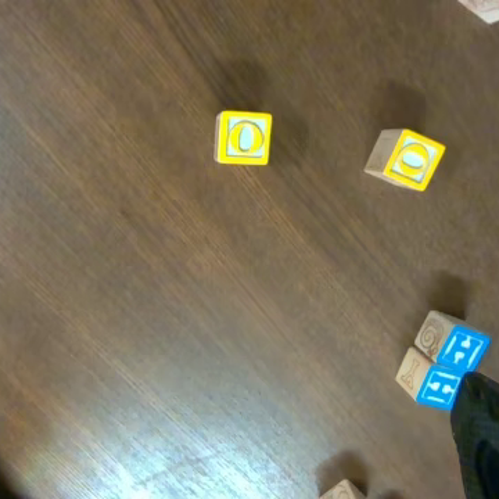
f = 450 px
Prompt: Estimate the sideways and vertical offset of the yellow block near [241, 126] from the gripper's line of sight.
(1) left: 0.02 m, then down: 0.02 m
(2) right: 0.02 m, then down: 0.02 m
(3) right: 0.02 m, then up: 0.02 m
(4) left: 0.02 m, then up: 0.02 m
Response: (3)

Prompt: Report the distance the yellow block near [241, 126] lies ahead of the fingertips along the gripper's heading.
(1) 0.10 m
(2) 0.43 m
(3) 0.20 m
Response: (3)

